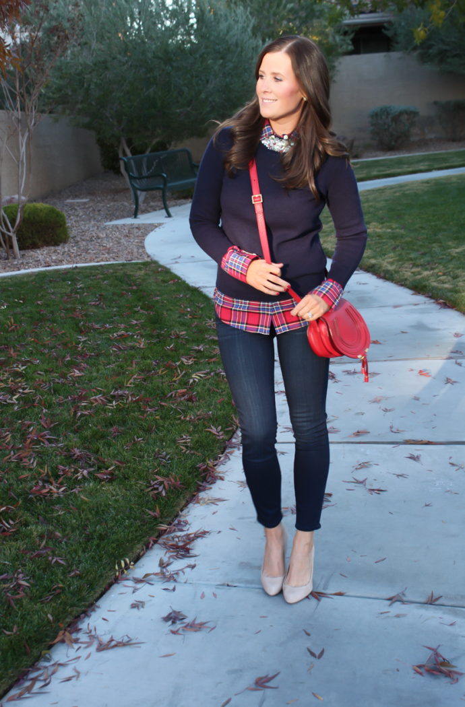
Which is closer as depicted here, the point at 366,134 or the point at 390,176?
the point at 390,176

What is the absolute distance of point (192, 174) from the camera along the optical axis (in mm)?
14617

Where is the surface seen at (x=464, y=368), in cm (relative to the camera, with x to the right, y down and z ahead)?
(159, 10, 401)

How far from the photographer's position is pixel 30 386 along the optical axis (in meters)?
4.26

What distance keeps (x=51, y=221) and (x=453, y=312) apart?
690 cm

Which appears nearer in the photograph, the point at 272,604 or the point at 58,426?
the point at 272,604

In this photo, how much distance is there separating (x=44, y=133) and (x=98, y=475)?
16303 mm

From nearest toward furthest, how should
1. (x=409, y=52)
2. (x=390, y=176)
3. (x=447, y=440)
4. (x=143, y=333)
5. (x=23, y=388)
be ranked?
1. (x=447, y=440)
2. (x=23, y=388)
3. (x=143, y=333)
4. (x=390, y=176)
5. (x=409, y=52)

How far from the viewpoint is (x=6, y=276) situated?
25.1 ft

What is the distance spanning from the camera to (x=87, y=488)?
116 inches

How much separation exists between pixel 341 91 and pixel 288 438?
81.1 ft

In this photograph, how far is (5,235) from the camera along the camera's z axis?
899 cm

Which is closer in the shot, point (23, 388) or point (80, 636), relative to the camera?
point (80, 636)

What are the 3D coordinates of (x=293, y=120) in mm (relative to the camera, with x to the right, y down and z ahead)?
(206, -785, 1979)

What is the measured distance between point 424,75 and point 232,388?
26.8 meters

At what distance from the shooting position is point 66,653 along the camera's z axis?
197cm

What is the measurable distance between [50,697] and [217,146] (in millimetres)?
1845

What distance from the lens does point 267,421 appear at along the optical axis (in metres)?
2.04

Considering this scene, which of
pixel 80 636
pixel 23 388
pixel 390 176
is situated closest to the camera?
pixel 80 636

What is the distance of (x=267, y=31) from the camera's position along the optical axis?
74.8ft

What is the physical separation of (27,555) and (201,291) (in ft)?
14.4

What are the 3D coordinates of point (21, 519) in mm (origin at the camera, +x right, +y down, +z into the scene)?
(-974, 768, 2715)

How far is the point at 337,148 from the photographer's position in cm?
197
